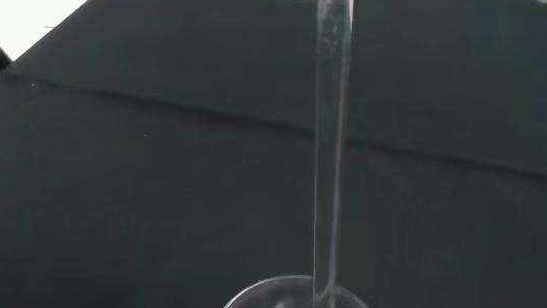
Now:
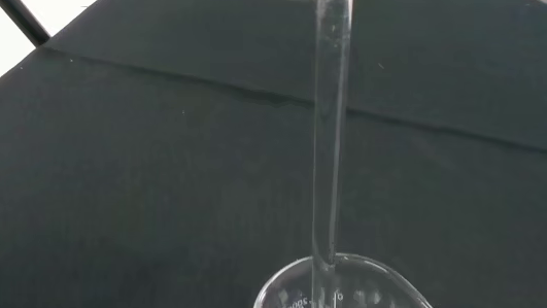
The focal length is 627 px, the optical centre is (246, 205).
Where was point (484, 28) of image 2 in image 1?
[437, 50]
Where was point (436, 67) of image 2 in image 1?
[392, 89]
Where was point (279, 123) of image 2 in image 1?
[241, 145]
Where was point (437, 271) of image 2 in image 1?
[394, 288]
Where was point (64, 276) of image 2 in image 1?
[25, 303]
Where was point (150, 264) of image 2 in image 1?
[113, 288]
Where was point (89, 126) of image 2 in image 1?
[50, 150]
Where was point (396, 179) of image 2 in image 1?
[354, 199]
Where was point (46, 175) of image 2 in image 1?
[7, 201]
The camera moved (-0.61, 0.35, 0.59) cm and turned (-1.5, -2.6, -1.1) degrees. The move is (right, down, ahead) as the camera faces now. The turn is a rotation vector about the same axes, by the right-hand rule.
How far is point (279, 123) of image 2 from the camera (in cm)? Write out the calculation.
In image 1: (241, 145)
Lens distortion: small
With the camera's turn undone = (241, 145) rotated by (1.5, 2.6, 1.1) degrees = (271, 129)
Disparity in x = 271 - 279 = -8 px, too small to triangulate
Estimated depth ≈ 48.3 cm
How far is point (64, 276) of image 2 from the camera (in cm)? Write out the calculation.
In image 1: (25, 303)
Lens distortion: small
With the camera's turn undone = (25, 303) rotated by (1.5, 2.6, 1.1) degrees = (56, 281)
Disparity in x = 56 - 64 = -8 px, too small to triangulate
Estimated depth ≈ 38.7 cm
